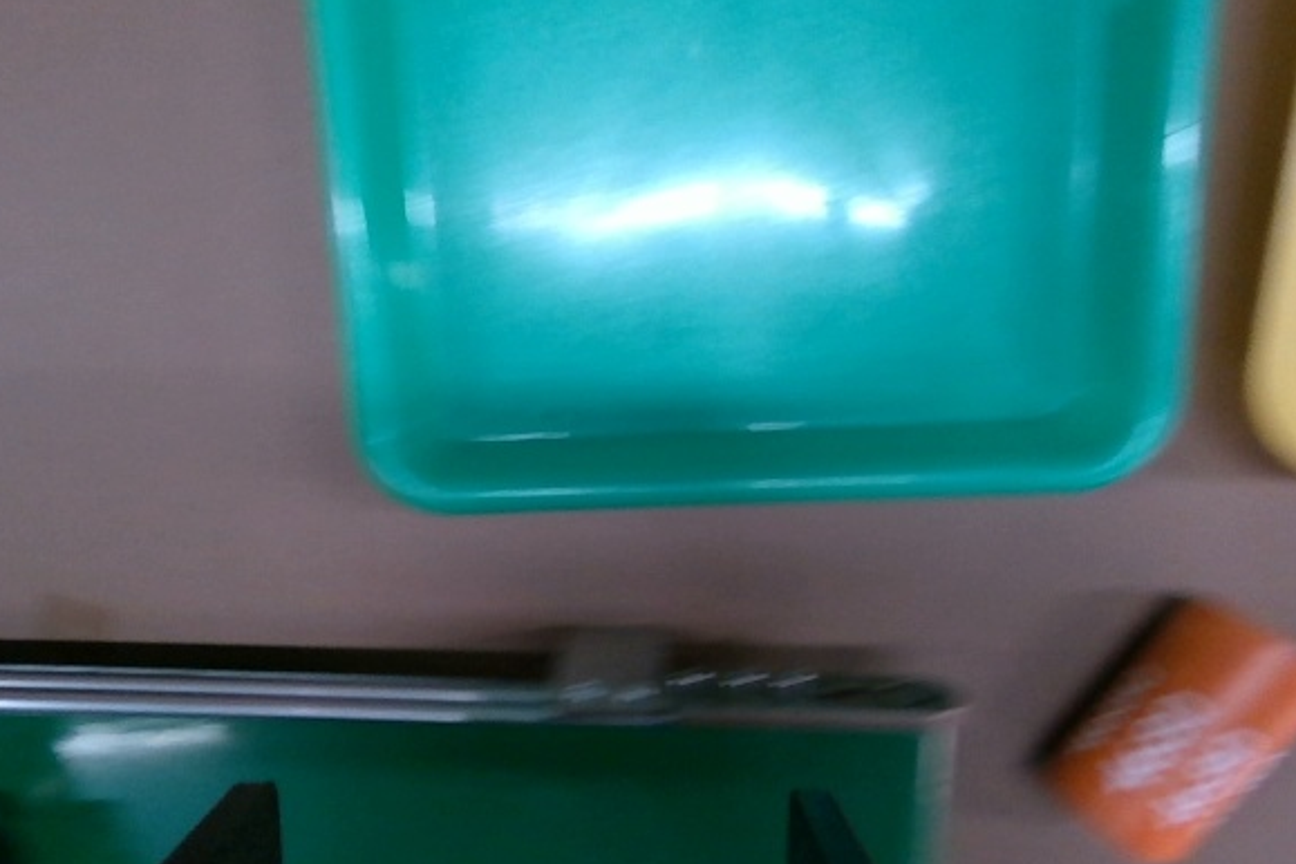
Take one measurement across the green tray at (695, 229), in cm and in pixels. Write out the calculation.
Actual size ≈ 25.2 cm
Edges: (332, 232), (1196, 232)
Apparent size = 1196 - 332 = 864 px
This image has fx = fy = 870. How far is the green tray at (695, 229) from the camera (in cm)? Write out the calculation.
Distance = focal length × actual size / apparent size = 870 × 25.2 / 864 = 25.4 cm
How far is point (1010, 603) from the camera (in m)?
0.296
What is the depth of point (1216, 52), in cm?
25.4
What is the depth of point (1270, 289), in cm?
24.3
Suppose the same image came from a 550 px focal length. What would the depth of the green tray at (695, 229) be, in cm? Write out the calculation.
Distance = focal length × actual size / apparent size = 550 × 25.2 / 864 = 16.0 cm
